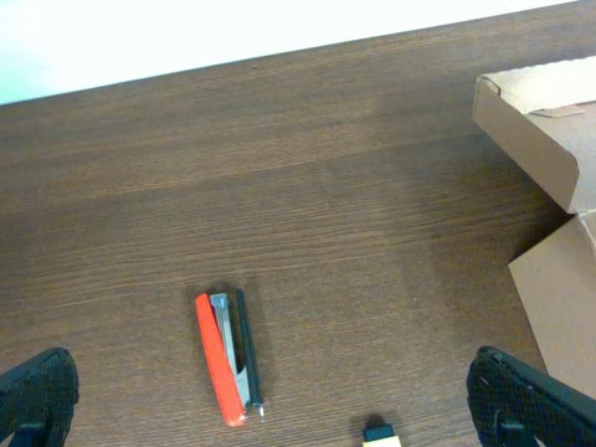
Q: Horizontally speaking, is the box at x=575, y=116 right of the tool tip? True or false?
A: True.
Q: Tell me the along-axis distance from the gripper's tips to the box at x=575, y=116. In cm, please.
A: 27.5
